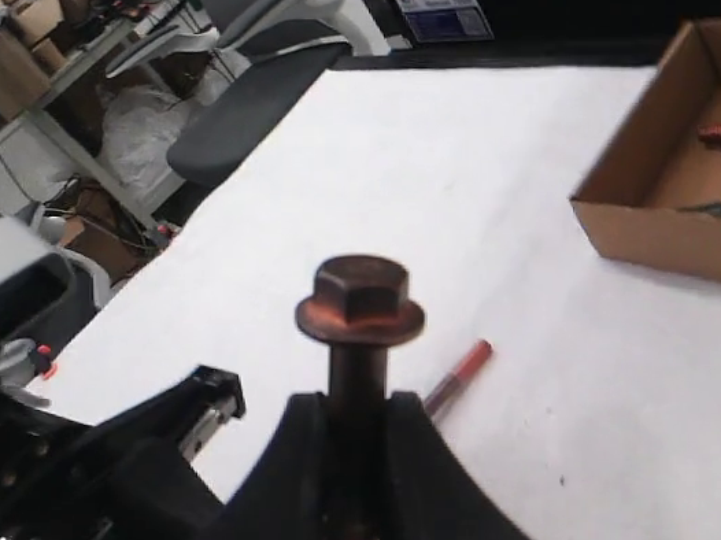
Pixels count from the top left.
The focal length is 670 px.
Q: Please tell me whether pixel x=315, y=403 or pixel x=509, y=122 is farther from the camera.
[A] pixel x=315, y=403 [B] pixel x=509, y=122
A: [B] pixel x=509, y=122
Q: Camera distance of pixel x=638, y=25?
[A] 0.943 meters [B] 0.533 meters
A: [B] 0.533 meters
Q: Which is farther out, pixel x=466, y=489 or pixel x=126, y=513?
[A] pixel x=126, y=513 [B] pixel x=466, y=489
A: [A] pixel x=126, y=513
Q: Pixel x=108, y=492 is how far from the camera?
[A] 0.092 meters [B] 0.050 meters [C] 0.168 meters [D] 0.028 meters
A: [C] 0.168 meters
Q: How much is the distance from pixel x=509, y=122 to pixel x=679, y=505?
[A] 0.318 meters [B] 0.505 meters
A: [A] 0.318 meters
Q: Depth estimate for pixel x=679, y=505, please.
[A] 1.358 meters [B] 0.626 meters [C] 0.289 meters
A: [C] 0.289 meters
